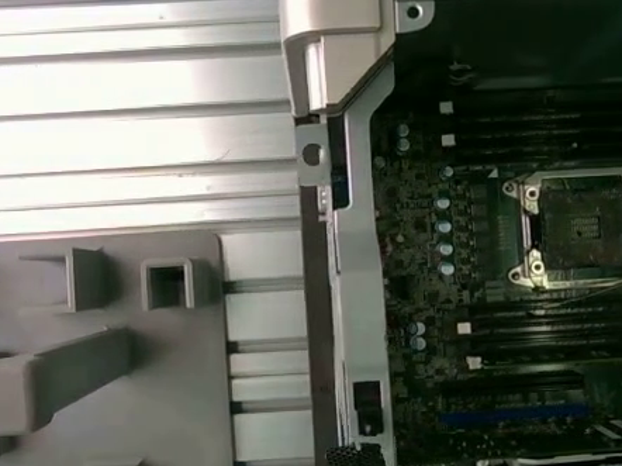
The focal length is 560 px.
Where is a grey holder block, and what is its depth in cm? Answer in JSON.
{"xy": [83, 266], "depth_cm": 33.8}
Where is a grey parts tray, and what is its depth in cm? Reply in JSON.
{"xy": [78, 349], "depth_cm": 28.8}
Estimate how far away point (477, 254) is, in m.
0.348
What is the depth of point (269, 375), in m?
0.370
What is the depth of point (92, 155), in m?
0.372
